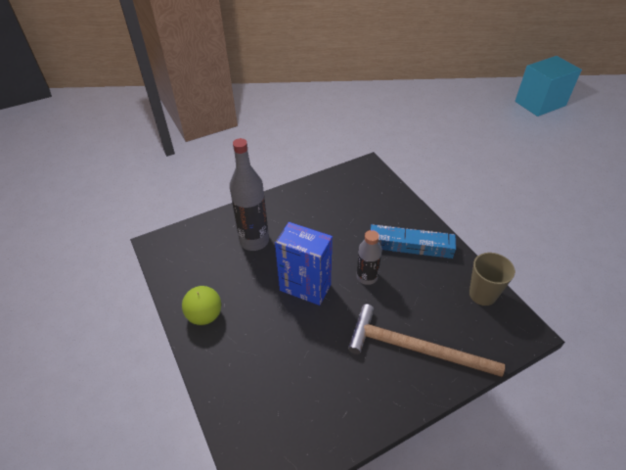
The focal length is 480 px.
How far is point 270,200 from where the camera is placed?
131.9 centimetres

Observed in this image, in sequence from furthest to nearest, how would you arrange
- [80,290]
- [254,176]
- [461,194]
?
[461,194], [80,290], [254,176]

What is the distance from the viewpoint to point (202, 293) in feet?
3.339

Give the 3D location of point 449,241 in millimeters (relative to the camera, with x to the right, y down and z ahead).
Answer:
(330, 15, 1163)

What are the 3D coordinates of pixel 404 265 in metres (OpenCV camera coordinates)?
(0.221, 0.074, 1.160)

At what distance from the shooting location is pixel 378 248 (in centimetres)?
104.8

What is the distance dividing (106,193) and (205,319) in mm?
2005

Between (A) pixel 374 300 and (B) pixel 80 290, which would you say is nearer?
(A) pixel 374 300

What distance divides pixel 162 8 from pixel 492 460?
2530 mm

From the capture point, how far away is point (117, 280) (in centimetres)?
231.3

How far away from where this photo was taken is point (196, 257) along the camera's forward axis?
118.5 centimetres

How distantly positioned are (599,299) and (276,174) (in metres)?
1.772

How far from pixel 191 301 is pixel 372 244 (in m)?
0.401

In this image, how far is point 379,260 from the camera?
3.520ft

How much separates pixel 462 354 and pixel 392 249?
316 millimetres

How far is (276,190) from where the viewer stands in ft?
4.414

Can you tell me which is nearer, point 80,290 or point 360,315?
point 360,315

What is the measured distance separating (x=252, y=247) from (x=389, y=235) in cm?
33.8

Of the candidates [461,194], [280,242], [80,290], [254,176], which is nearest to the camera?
[280,242]

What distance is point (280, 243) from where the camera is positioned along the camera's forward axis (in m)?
0.987

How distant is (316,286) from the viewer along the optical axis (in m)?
1.037

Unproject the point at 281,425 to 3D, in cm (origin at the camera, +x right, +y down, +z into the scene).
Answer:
(-6.0, 35.8, 90.5)

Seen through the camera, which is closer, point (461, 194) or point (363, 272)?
point (363, 272)
